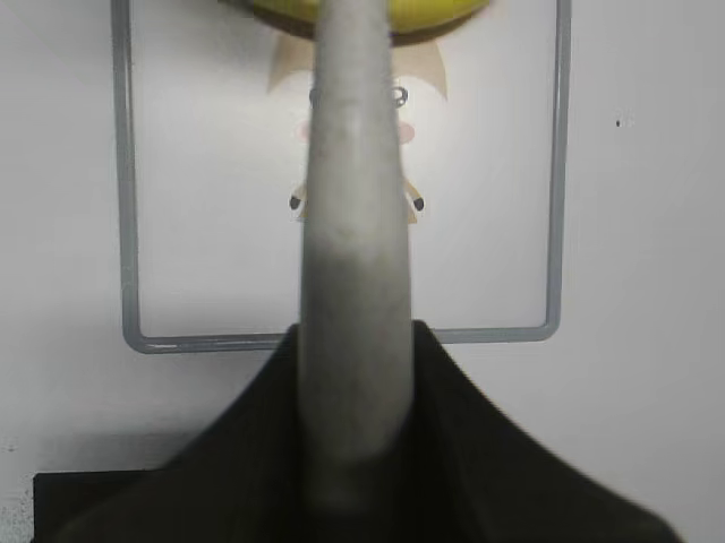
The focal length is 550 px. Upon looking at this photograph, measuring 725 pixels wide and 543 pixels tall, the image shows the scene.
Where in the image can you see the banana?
[436,10]

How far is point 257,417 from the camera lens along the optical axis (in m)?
0.083

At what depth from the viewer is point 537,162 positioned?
0.927 feet

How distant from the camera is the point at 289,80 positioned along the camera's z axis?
0.268m

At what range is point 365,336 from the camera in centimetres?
8.7

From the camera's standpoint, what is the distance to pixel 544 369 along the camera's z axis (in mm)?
297

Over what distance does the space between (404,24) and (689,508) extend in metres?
0.300

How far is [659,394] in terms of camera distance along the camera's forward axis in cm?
30.4

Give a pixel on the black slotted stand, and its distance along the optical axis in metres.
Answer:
(62, 498), 0.273 metres

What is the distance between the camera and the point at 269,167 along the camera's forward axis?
0.887ft

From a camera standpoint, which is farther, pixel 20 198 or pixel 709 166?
pixel 709 166

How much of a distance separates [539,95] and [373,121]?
21.7 cm

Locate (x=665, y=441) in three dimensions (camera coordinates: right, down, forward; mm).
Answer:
(164, 104, 306)

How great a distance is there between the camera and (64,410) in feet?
0.897

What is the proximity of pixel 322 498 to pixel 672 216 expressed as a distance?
27.3cm

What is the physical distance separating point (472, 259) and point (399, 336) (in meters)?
0.200

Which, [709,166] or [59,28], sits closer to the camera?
[59,28]

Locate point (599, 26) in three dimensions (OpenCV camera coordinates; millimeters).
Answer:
(118, -113, 283)

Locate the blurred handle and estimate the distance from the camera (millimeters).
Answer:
(354, 284), 87 millimeters
